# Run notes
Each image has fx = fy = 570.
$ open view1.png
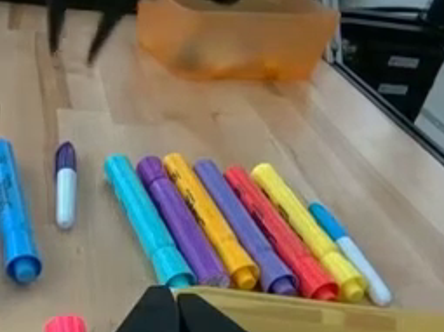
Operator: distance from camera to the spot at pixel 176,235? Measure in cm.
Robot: 31.8 centimetres
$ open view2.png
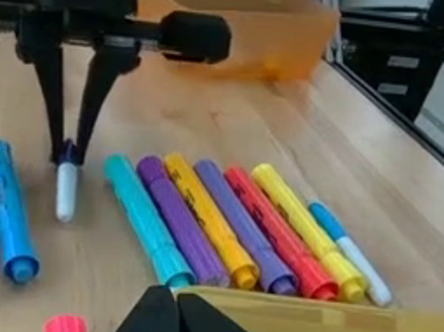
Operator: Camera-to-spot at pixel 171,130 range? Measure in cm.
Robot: 46.6 centimetres
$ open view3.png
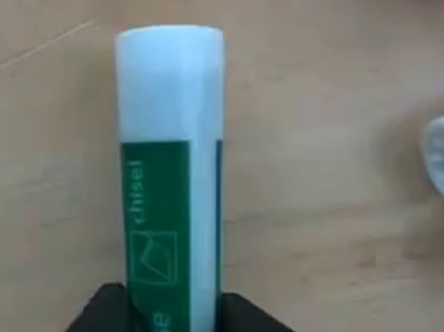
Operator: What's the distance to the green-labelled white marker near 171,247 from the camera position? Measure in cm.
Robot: 9.1 centimetres
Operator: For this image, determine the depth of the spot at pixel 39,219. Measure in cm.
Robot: 10.2 centimetres
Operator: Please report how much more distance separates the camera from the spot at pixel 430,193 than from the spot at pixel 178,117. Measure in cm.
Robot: 3.1 centimetres
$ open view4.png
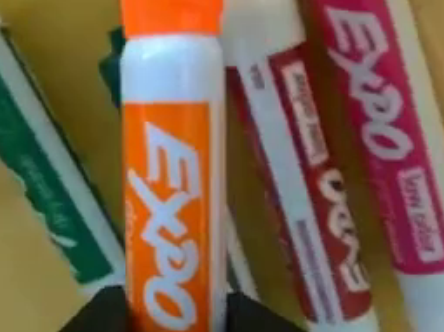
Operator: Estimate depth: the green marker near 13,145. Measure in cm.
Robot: 12.2 centimetres
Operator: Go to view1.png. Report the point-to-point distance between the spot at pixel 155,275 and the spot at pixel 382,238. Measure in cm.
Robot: 16.6 centimetres
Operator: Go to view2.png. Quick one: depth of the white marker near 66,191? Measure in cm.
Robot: 33.5 centimetres
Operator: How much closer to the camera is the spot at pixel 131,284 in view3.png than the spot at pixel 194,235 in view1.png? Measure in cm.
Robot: 22.3 centimetres
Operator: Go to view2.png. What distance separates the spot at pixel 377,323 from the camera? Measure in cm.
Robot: 21.5 centimetres
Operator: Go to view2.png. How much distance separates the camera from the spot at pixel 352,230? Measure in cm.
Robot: 39.4 centimetres
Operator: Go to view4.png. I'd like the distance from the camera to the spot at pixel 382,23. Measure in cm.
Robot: 12.0 centimetres
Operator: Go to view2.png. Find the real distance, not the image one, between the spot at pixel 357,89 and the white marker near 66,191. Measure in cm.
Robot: 40.5 centimetres
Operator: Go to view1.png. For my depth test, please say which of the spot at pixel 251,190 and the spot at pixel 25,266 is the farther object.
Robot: The spot at pixel 251,190
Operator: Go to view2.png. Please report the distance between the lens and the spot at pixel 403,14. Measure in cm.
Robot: 90.7 centimetres
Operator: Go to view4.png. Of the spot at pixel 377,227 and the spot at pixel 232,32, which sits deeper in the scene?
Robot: The spot at pixel 377,227
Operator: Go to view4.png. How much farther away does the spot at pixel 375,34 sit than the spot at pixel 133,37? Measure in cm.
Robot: 3.1 centimetres
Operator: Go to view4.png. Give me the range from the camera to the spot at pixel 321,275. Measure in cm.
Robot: 13.2 centimetres
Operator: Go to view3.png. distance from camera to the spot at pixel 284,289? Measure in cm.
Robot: 11.4 centimetres
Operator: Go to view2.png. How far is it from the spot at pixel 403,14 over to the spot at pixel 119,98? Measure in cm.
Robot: 56.3 centimetres
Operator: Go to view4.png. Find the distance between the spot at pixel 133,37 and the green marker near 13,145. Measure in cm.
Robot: 4.9 centimetres
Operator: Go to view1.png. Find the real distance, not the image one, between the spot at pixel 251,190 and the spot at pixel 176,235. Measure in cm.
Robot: 7.2 centimetres
